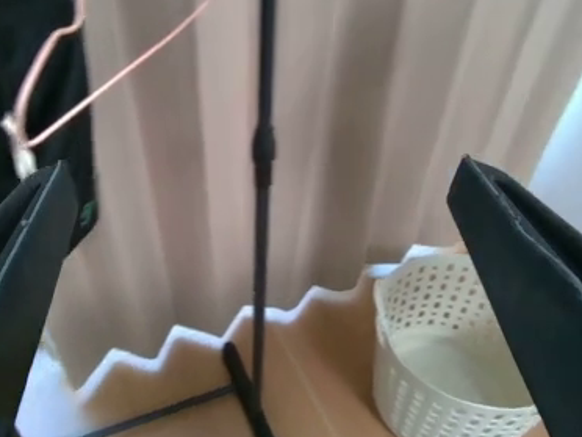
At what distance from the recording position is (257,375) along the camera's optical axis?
3.586 feet

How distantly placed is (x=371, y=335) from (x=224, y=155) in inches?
27.84

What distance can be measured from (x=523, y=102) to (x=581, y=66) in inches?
5.54

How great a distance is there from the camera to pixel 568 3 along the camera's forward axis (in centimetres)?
108.7

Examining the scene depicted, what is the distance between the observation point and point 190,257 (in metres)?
1.152

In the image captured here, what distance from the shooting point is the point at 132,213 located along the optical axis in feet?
3.329

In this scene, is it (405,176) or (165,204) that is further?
(405,176)

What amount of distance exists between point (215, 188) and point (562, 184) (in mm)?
991

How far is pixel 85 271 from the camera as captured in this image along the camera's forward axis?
3.519ft

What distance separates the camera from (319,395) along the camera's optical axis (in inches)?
50.42

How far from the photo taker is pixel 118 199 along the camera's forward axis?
960 millimetres

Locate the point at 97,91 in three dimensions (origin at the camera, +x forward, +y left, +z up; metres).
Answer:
(0.799, 0.315, 0.206)

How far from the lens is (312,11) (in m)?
0.856

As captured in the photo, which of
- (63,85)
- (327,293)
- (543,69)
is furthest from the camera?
(327,293)

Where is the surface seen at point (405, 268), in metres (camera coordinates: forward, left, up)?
(1.181, -0.249, -0.110)

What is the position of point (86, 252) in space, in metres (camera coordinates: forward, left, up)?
(1.022, 0.422, -0.072)

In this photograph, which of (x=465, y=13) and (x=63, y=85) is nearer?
(x=63, y=85)

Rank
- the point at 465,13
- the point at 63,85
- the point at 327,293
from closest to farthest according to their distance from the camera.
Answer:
the point at 63,85 → the point at 465,13 → the point at 327,293

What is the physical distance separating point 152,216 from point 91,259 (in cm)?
15.5

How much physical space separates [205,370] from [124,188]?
1.893 feet

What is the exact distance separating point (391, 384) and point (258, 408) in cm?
31.0

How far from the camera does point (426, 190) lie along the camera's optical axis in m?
1.333
